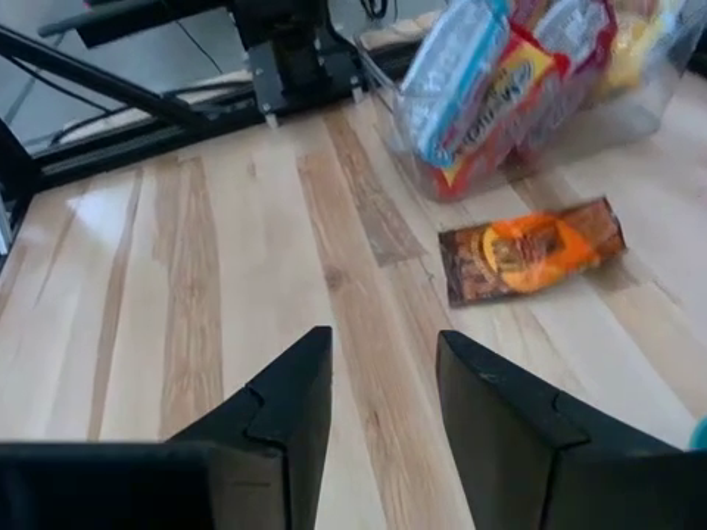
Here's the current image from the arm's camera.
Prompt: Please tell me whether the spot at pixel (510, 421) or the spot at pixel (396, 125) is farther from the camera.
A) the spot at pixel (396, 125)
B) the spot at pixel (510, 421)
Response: A

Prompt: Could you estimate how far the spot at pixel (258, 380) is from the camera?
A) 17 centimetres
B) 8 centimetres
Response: B

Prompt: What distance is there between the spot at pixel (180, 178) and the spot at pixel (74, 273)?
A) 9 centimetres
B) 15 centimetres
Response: B

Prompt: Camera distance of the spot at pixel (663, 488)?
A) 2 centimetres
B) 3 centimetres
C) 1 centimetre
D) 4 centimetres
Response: D

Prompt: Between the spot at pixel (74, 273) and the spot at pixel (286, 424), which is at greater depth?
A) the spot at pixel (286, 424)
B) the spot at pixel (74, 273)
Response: B

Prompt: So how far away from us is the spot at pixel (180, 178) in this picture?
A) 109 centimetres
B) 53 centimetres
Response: B

